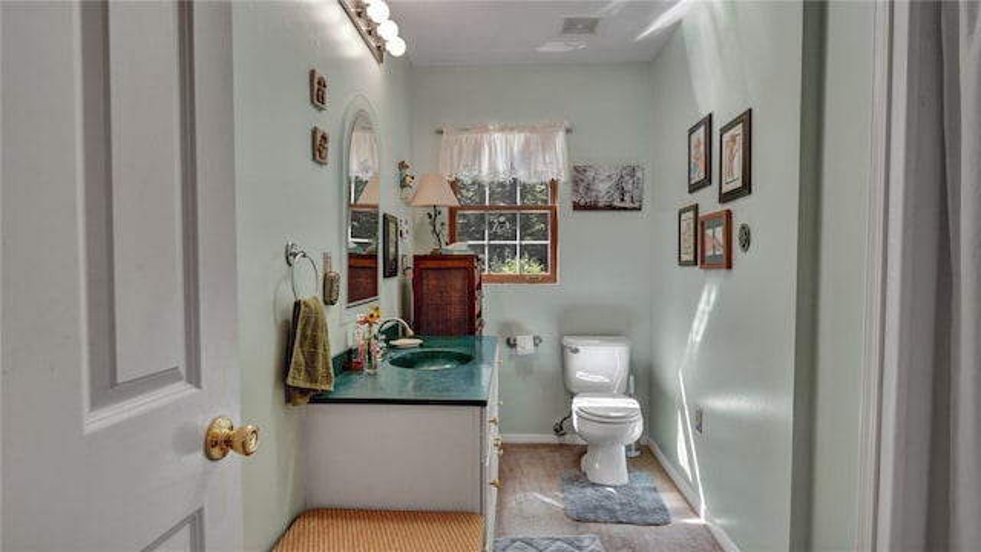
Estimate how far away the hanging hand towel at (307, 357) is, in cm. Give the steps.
Endpoints: (297, 300), (308, 400)
Real size ≈ 29.3 cm
Size in pixels = sqrt((308 - 297)^2 + (400 - 300)^2) = 101 px
Focal length ≈ 500 px
Distance from the camera = focal length * real size / size in pixels = 500 * 29.3 / 101 = 145.0 cm
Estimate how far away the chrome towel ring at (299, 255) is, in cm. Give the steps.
Endpoints: (286, 244), (298, 299)
Real size ≈ 16.8 cm
Size in pixels = sqrt((298 - 286)^2 + (299 - 244)^2) = 56 px
Distance from the camera = focal length * real size / size in pixels = 500 * 16.8 / 56 = 150.0 cm
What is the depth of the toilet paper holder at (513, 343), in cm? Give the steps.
Endpoints: (505, 343), (542, 340)
Real size ≈ 25.3 cm
Size in pixels = sqrt((542 - 505)^2 + (343 - 340)^2) = 37 px
Distance from the camera = focal length * real size / size in pixels = 500 * 25.3 / 37 = 341.9 cm
